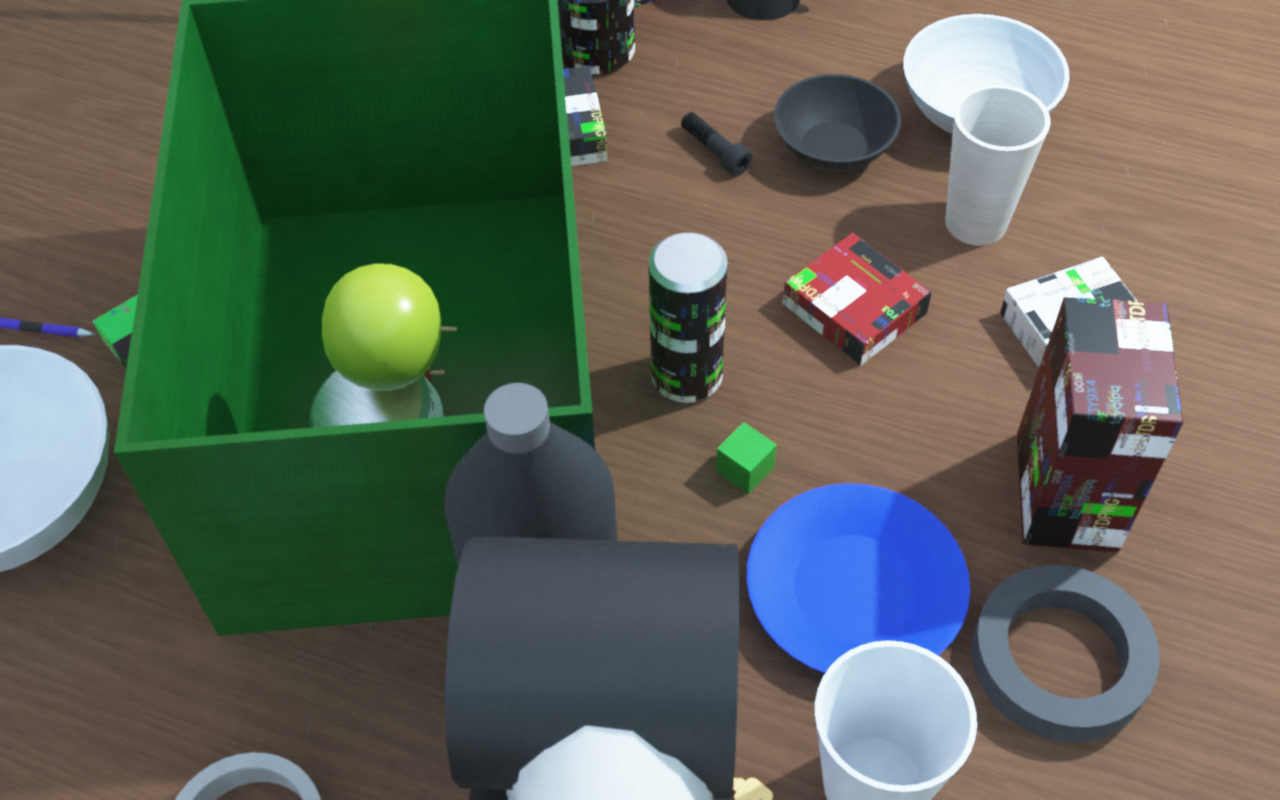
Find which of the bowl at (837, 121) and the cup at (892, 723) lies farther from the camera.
the bowl
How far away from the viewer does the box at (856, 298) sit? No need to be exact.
43 inches
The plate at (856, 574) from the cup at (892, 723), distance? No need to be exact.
5 inches
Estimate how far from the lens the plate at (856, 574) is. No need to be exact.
38 inches
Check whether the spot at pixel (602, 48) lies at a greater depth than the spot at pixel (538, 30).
yes
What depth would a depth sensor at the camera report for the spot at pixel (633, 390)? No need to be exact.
42 inches
